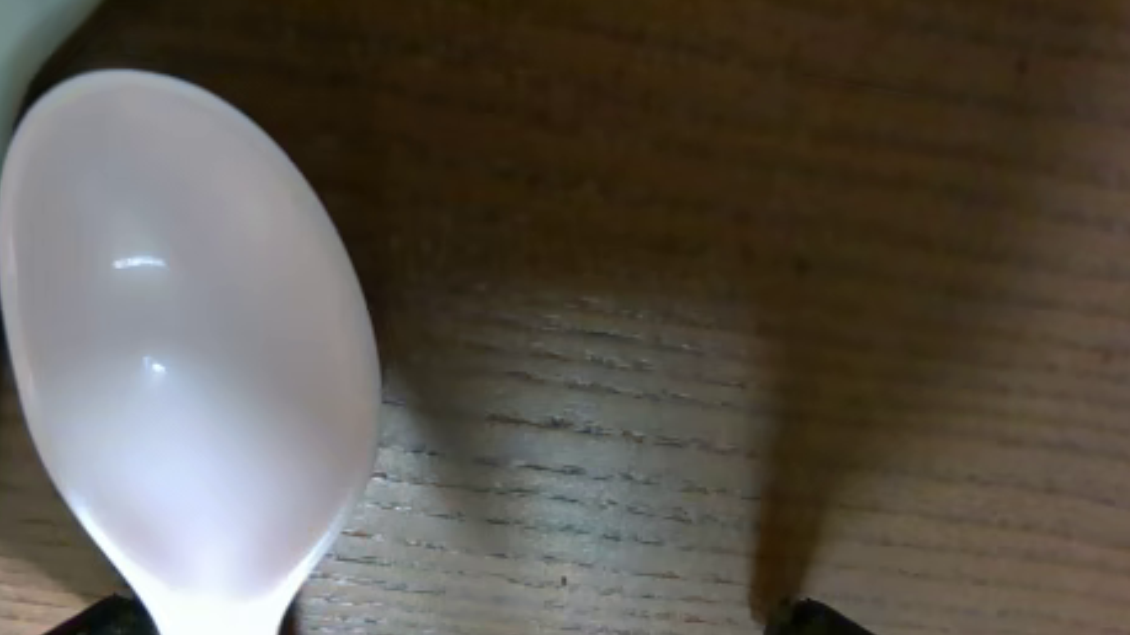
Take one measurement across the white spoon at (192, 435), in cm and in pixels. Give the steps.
Real size ≈ 3.2 cm
Edge pixels: (51, 476), (378, 383)
Size in pixels = √((378 - 51)² + (476 - 383)²) = 340 px
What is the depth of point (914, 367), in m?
0.082
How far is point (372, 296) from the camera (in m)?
0.077
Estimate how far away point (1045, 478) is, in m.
0.089
